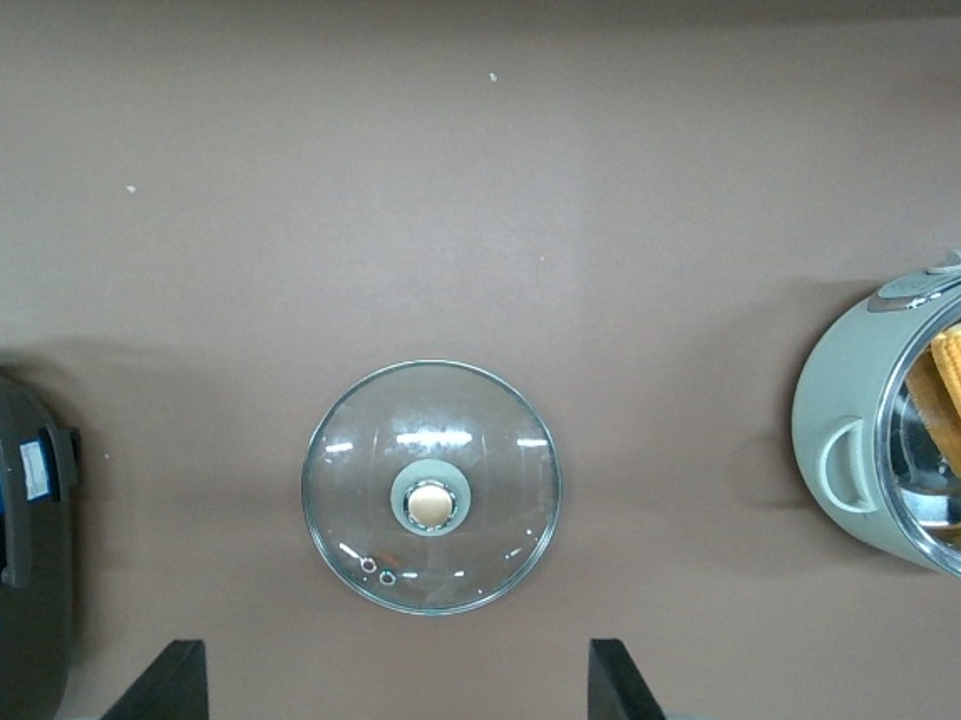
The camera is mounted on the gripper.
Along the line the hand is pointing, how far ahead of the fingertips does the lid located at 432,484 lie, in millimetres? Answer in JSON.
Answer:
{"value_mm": 391}
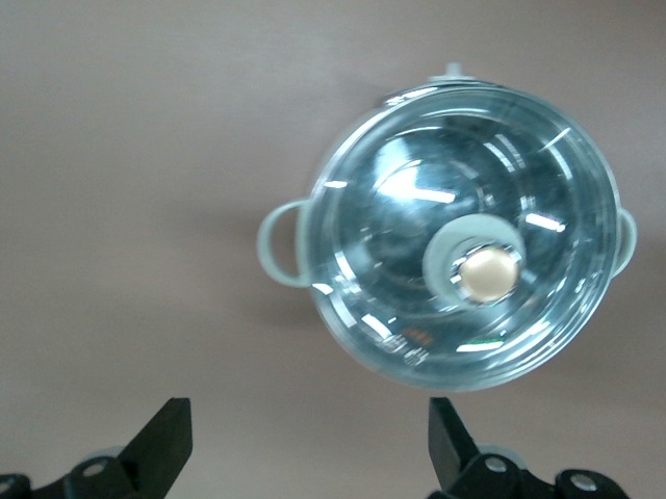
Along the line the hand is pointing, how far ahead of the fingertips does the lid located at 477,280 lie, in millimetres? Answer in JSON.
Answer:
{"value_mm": 99}
